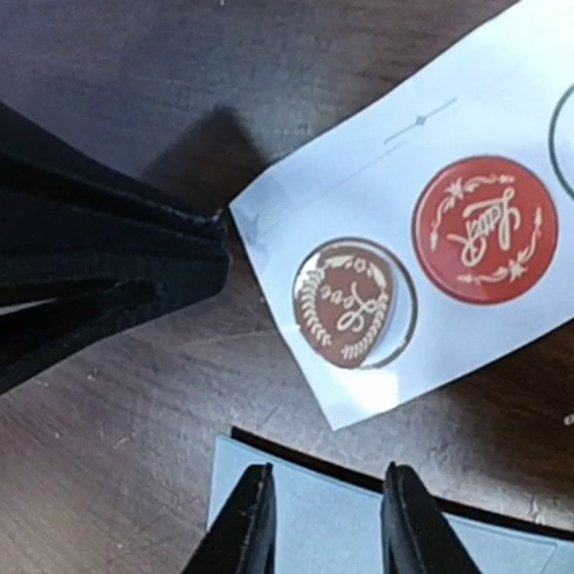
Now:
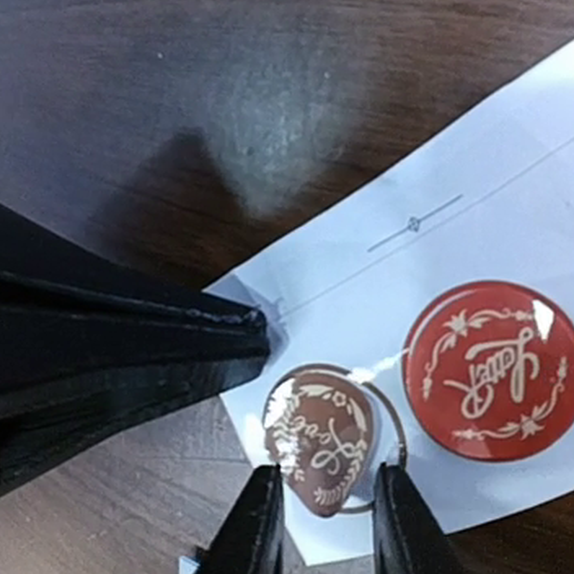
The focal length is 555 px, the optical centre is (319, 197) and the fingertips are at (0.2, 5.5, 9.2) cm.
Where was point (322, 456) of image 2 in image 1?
[347, 317]
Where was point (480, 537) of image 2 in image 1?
[487, 377]
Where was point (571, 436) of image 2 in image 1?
[550, 276]
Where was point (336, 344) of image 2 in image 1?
[357, 219]
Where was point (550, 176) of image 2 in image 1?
[521, 79]
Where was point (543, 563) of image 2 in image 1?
[543, 399]
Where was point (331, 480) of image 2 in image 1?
[357, 335]
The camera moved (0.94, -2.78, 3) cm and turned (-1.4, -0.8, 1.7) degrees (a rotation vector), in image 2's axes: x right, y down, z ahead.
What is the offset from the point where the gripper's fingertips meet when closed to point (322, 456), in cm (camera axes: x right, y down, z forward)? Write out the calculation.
Same point in image 1: (347, 317)
Lens distortion: too large to triangulate
Depth ≈ 10.3 cm
Right of the camera ≈ 0.1 cm
Down from the camera ≈ 5.2 cm
Offset = (right, down, depth) - fingertips = (0.1, 5.2, 10.3) - (0.2, 5.5, 9.2) = (-0.1, -0.3, 1.1) cm
If I closed now, would that point be between the fingertips? maybe
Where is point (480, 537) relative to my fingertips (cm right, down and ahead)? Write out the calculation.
Same point in image 1: (487, 377)
Lens distortion: too large to triangulate
Depth ≈ 8.8 cm
Right of the camera ≈ 3.1 cm
Down from the camera ≈ 6.4 cm
Offset = (right, down, depth) - fingertips = (3.1, 6.4, 8.8) - (0.2, 5.5, 9.2) = (2.9, 0.9, -0.4) cm
If I closed now, would that point be between the fingertips? maybe
